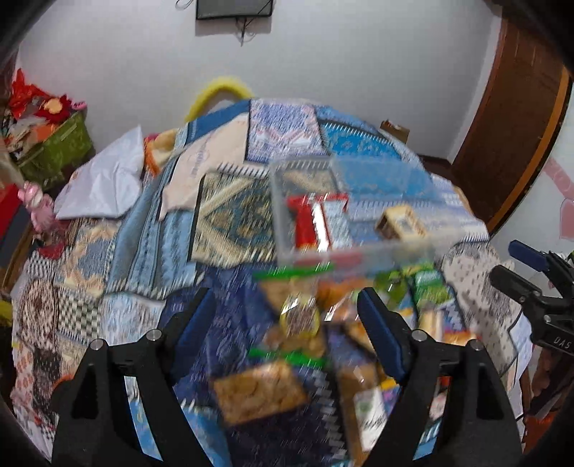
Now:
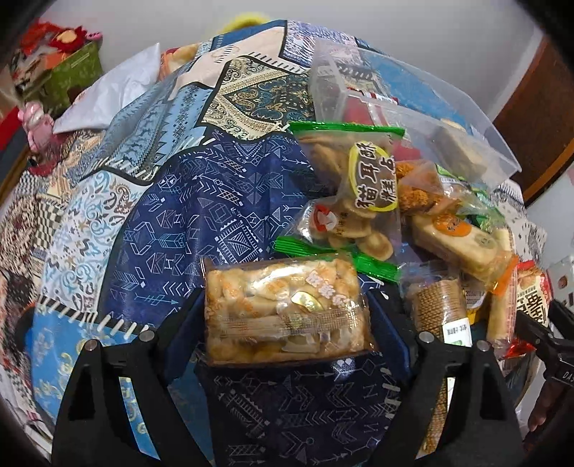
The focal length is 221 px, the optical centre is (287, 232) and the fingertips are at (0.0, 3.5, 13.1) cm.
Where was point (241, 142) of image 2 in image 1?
[222, 271]
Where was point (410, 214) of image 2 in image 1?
[341, 322]
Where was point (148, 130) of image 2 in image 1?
[150, 250]
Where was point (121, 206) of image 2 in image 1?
[146, 322]
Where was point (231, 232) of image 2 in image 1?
[225, 346]
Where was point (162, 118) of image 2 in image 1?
[158, 239]
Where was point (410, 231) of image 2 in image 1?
[343, 331]
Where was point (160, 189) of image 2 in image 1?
[173, 312]
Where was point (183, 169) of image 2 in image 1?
[186, 299]
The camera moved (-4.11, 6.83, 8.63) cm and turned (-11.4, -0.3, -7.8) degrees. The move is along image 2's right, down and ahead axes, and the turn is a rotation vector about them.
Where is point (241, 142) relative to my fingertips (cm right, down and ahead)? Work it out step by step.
In image 1: (222, 271)
Lens distortion: too large to triangulate
Depth ≈ 19.9 cm
Right of the camera ≈ -4.4 cm
Down from the camera ≈ -8.8 cm
From the fingertips = (right, down, depth) − fingertips = (-4.4, -8.8, 19.9) − (0.0, 3.5, 13.1) = (-4.4, -12.3, 6.8) cm
Would closing now pinch that exact spot? no
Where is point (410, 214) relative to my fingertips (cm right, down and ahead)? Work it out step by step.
In image 1: (341, 322)
Lens distortion: too large to triangulate
Depth ≈ 13.6 cm
Right of the camera ≈ 8.5 cm
Down from the camera ≈ -1.2 cm
From the fingertips = (right, down, depth) − fingertips = (8.5, -1.2, 13.6) − (0.0, 3.5, 13.1) = (8.5, -4.7, 0.5) cm
Would closing now pinch that exact spot? no
